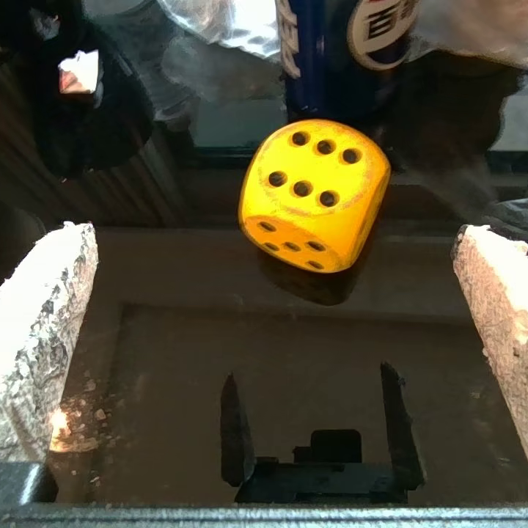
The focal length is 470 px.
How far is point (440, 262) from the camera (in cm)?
21.6
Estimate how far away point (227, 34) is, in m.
0.287
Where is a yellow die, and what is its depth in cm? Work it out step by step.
Pixel: (314, 195)
Edges: (282, 260), (341, 124)
Size in the image = sqrt((341 - 282)^2 + (260 - 124)^2) = 148 px
True size: about 6.6 cm
Depth = focal length * true size / size in the image = 470 * 6.6 / 148 = 21.0 cm
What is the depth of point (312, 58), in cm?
22.3
